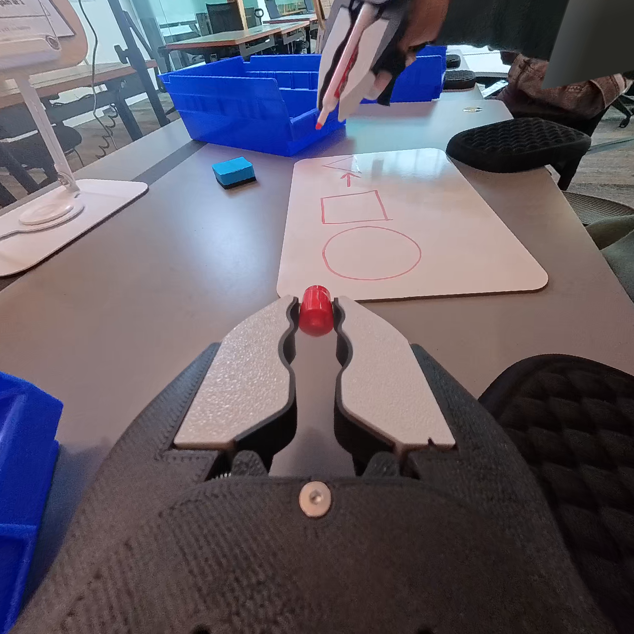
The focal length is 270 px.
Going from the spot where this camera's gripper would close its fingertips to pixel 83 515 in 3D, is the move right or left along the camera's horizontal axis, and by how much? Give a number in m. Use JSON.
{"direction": "left", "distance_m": 0.044}

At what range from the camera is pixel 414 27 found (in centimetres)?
29.1

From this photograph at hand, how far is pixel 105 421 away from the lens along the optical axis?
172mm

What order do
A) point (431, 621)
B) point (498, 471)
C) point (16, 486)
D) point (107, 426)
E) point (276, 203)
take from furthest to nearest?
point (276, 203) → point (107, 426) → point (16, 486) → point (498, 471) → point (431, 621)

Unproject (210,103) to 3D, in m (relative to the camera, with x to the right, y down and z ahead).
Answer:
(-0.183, -0.368, 0.457)

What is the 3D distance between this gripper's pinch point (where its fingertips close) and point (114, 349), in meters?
0.18

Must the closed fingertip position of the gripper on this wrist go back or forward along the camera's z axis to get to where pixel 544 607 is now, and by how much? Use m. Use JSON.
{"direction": "back", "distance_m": 0.106}

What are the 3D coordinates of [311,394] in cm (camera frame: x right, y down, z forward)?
(-0.4, 5.1, 17.4)

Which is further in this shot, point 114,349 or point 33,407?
point 114,349

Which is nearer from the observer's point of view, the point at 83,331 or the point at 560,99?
the point at 83,331

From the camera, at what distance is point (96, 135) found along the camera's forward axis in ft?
10.10

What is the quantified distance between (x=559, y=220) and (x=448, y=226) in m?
0.11

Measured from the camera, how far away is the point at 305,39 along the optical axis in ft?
12.99

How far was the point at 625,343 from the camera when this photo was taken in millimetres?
179

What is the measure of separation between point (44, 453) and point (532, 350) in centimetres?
29.6

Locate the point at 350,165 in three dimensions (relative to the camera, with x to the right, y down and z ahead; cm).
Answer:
(5.1, -22.9, 40.3)

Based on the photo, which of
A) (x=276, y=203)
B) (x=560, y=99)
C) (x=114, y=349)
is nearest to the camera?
(x=114, y=349)

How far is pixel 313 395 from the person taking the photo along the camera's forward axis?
0.17 m

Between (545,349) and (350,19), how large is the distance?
1.262 feet

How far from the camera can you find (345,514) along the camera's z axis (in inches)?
1.88

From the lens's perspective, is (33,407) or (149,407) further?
(33,407)

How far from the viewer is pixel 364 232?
286mm

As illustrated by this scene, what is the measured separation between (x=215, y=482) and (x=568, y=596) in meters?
0.06

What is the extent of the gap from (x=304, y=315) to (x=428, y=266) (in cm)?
16.2

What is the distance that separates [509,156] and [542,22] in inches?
4.84

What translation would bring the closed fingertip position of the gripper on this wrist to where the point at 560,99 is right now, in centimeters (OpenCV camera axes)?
(71.4, -63.0, 63.6)

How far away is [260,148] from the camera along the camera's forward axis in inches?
18.52
